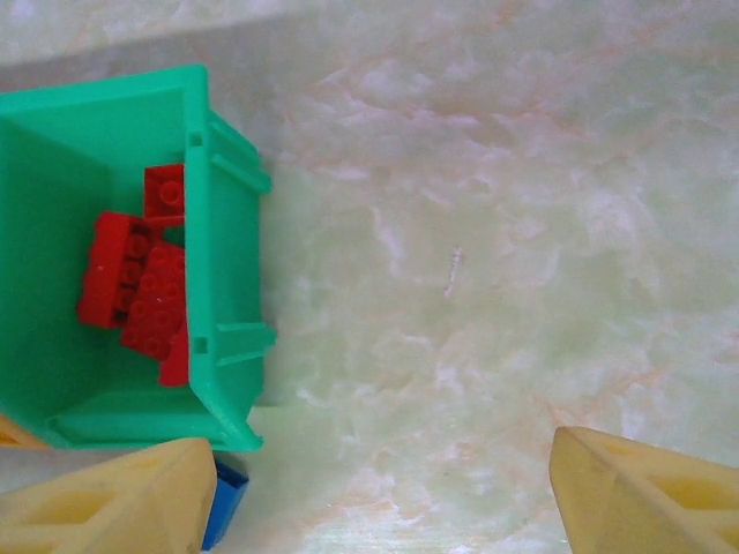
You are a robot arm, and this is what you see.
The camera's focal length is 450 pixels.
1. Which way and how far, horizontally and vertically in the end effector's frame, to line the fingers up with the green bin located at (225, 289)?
Left 70 mm / down 20 mm
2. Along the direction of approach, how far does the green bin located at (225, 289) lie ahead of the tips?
Approximately 119 mm
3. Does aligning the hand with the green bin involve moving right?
No
